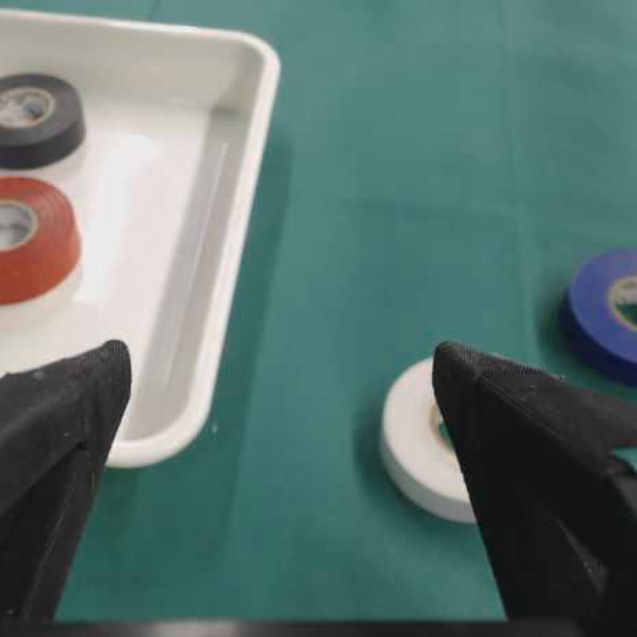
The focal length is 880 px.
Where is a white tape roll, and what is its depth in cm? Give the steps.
Pixel: (420, 461)
Edges: (398, 379), (435, 514)
Size in pixels = sqrt((435 - 398)^2 + (514 - 379)^2) = 140 px
Physical size: about 6.2 cm
Depth = focal length * physical size / size in pixels = 880 * 6.2 / 140 = 39.0 cm
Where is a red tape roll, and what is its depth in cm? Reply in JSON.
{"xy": [4, 237], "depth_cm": 43.8}
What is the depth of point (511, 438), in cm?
12.3
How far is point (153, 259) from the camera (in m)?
0.454
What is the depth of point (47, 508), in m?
0.137
